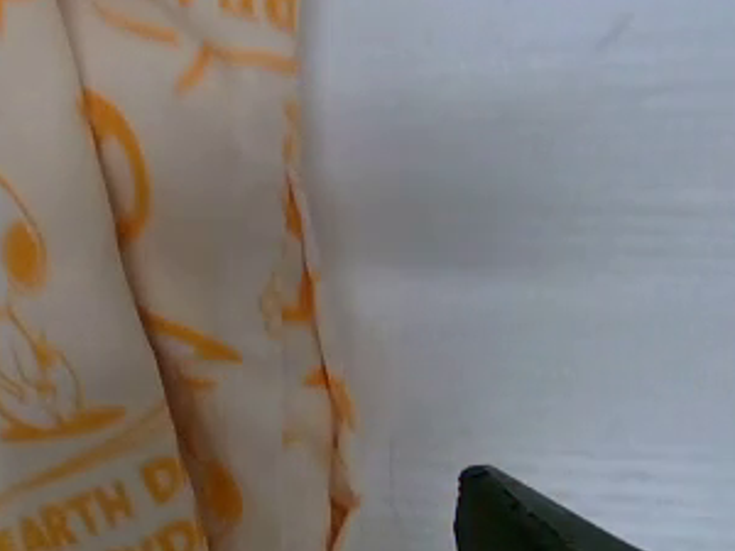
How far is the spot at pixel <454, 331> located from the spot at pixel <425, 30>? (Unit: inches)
2.4 inches
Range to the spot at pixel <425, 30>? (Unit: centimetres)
19.2 centimetres
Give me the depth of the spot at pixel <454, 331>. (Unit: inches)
8.1 inches
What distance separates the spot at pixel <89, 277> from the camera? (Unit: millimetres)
185 millimetres
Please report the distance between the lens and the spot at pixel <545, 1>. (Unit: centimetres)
18.9 centimetres
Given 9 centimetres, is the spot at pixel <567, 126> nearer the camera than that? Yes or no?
No
